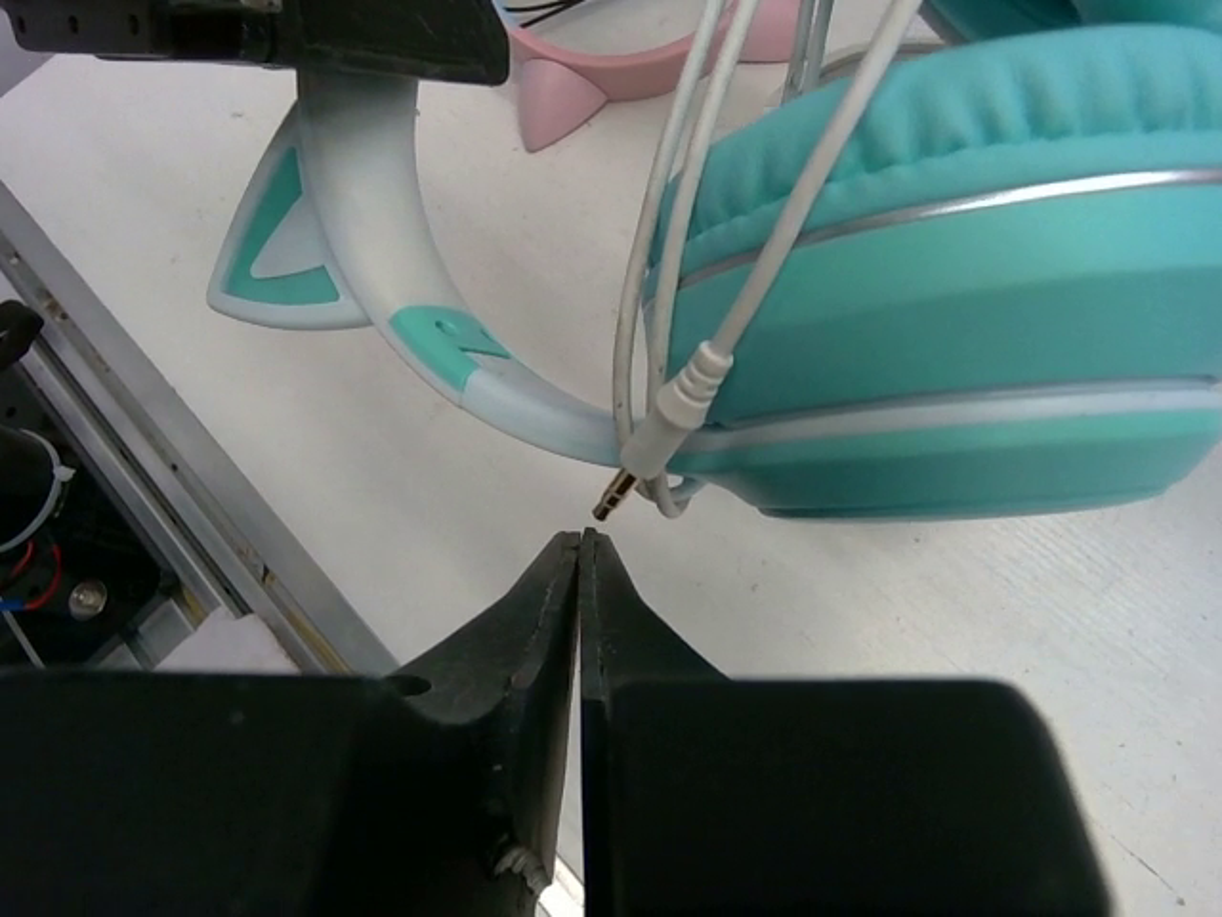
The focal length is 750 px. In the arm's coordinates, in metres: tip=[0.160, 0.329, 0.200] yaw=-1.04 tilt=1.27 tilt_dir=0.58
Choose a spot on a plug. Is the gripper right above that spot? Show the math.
Plug: at (659, 432)
Where the gripper would land: (666, 665)
Error right in the picture ≈ 0.020 m
Error up in the picture ≈ 0.003 m
Picture right, in the arm's axes = (cos(yaw), sin(yaw)) = (cos(-1.04), sin(-1.04)) = (0.506, -0.862)
Picture up, in the arm's axes = (-sin(yaw), cos(yaw)) = (0.862, 0.506)
Move = error right × picture right + error up × picture up = 0.020 × (0.506, -0.862) + 0.003 × (0.862, 0.506) = (0.013, -0.016) m
Goal = tip + move = (0.160, 0.329) + (0.013, -0.016) = (0.173, 0.313) m
Distance to move = √(0.013² + (-0.016)²) = 0.021 m
Lined up (within 0.02 m)? 0.021 ≥ 0.02, so no
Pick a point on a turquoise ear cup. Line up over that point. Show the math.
Turquoise ear cup: at (955, 287)
Where the gripper would land: (666, 665)
Error right in the picture ≈ 0.055 m
Error up in the picture ≈ 0.009 m
Picture right, in the arm's axes = (cos(yaw), sin(yaw)) = (cos(-1.04), sin(-1.04)) = (0.506, -0.862)
Picture up, in the arm's axes = (-sin(yaw), cos(yaw)) = (0.862, 0.506)
Move = error right × picture right + error up × picture up = 0.055 × (0.506, -0.862) + 0.009 × (0.862, 0.506) = (0.036, -0.043) m
Goal = tip + move = (0.160, 0.329) + (0.036, -0.043) = (0.196, 0.286) m
Distance to move = √(0.036² + (-0.043)²) = 0.056 m
Lined up already (within 0.02 m)? 0.056 ≥ 0.02, so no
